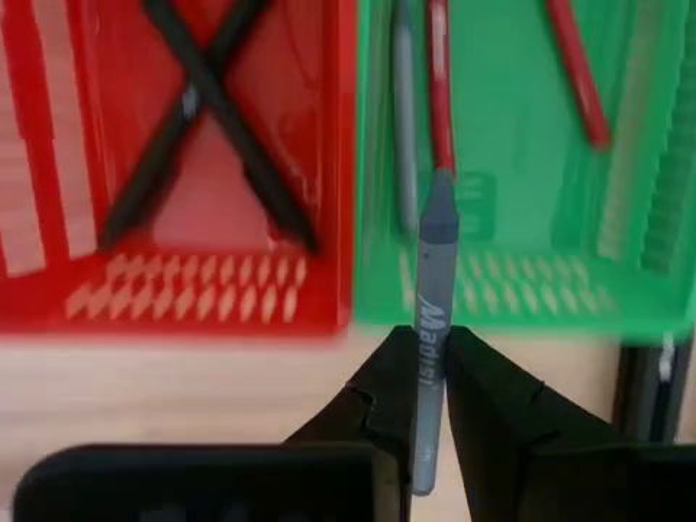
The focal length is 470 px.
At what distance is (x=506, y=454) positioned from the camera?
66 mm

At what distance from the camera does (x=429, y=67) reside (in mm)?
174

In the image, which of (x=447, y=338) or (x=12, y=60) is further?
(x=12, y=60)

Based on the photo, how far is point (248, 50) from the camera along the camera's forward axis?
0.574ft

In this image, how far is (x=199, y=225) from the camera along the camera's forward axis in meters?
0.194

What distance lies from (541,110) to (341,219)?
3.95 inches

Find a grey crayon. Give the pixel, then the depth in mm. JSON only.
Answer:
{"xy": [429, 313], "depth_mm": 99}

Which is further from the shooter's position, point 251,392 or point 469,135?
point 251,392

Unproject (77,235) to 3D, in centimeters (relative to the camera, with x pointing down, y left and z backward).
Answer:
(-0.9, 10.0, -18.3)

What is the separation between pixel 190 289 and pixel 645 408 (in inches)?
7.73

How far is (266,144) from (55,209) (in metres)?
0.076

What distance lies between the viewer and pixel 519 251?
0.192 meters

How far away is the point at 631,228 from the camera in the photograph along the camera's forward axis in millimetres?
165

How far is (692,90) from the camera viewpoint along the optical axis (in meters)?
0.140

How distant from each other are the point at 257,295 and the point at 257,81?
79mm

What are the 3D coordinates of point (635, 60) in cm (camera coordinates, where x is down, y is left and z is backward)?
(-7.4, -10.5, -16.2)

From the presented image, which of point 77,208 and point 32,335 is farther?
point 77,208

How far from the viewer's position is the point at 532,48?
17.4cm
